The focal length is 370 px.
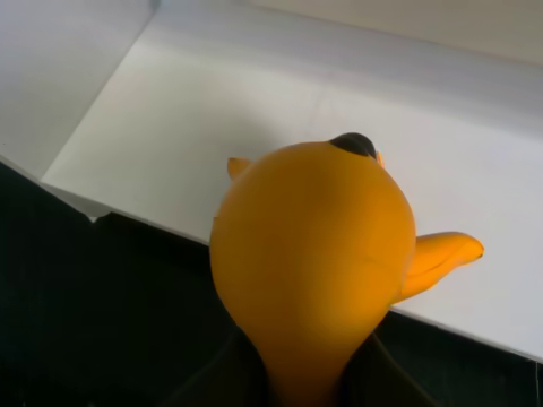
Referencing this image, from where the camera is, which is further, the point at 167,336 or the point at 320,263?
the point at 167,336

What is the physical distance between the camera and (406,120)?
0.24 m

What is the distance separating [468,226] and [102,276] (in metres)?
0.29

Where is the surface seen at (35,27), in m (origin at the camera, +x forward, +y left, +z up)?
(0.227, 0.144, 0.107)

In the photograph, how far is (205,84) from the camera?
27.5 centimetres

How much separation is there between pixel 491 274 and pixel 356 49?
0.18m

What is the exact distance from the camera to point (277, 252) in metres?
0.07

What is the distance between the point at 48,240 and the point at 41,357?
103 mm

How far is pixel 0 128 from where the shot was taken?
22.5cm

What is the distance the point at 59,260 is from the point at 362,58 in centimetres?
31.0

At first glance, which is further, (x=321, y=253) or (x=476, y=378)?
(x=476, y=378)

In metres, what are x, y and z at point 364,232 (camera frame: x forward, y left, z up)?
(0.071, -0.018, -0.006)

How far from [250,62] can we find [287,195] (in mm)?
232

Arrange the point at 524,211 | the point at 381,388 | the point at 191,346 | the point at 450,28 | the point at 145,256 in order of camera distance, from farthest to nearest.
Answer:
1. the point at 145,256
2. the point at 191,346
3. the point at 450,28
4. the point at 524,211
5. the point at 381,388

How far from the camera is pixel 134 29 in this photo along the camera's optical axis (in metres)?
0.29

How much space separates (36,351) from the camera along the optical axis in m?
0.30

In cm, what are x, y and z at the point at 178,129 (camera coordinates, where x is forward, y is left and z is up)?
(26.1, 6.5, 5.2)

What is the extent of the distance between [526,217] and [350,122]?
122 millimetres

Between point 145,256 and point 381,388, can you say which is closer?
point 381,388

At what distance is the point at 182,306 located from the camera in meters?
0.30

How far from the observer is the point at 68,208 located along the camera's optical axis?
1.170 ft

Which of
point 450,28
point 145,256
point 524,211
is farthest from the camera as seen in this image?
point 145,256

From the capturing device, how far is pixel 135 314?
1.005ft
